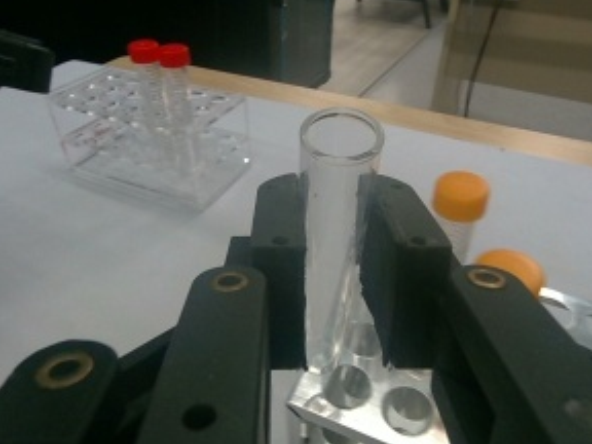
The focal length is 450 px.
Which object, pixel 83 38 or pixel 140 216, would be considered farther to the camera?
pixel 83 38

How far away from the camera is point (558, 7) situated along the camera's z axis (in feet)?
4.199

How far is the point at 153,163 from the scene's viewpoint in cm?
36.7

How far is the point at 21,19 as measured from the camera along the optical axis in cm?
105.0

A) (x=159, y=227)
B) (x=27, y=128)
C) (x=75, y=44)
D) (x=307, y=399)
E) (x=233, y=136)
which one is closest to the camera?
(x=307, y=399)

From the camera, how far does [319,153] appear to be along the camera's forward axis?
0.262 ft

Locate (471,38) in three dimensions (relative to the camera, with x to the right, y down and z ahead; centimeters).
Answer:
(56.9, -59.6, 142.9)

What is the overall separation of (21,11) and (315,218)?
125.9cm

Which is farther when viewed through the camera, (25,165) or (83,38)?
(83,38)

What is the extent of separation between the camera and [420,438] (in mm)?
151

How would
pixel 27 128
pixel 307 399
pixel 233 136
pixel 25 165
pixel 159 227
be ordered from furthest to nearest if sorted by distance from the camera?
pixel 27 128, pixel 25 165, pixel 233 136, pixel 159 227, pixel 307 399

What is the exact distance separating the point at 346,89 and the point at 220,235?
2.125m

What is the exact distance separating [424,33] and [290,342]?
3.469 meters

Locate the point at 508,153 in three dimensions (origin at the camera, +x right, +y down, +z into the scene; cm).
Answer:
(21.5, -7.0, 44.7)

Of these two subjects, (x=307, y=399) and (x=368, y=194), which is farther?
(x=307, y=399)

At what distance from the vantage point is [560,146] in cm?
49.7

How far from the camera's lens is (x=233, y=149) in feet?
1.284

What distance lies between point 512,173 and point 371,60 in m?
2.470

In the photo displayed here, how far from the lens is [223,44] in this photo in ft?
5.058

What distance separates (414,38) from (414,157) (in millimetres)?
2990

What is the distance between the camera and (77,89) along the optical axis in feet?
1.301

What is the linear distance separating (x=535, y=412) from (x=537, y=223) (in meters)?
0.355

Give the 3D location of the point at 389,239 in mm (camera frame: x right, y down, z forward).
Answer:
(17, 3, 81)
